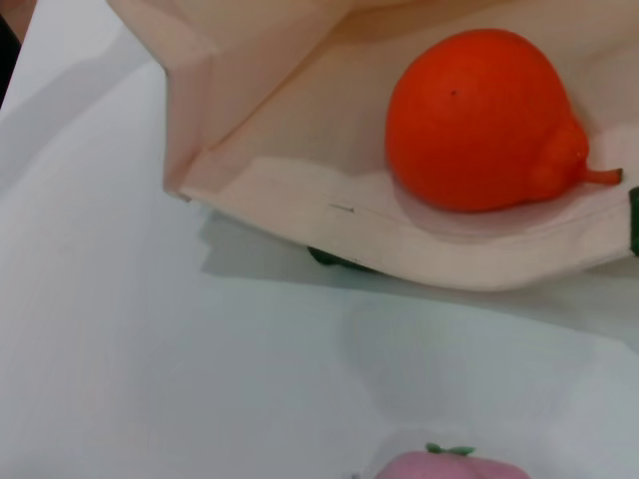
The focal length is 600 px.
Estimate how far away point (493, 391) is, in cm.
23.8
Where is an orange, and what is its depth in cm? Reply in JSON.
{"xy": [484, 134], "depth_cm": 24.9}
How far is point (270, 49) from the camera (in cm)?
33.3
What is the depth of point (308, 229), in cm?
29.1
